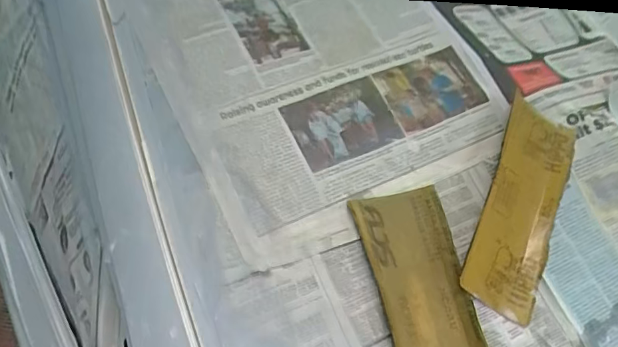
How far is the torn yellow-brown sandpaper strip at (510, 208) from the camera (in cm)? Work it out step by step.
Edges: (545, 118), (491, 310)
Real size ≈ 19.8 cm
Apparent size = √((545 − 491)² + (310 − 118)²) = 199 px
Focal length ≈ 490 px
Depth = focal length × real size ÷ apparent size = 490 × 19.8 ÷ 199 = 48.8 cm
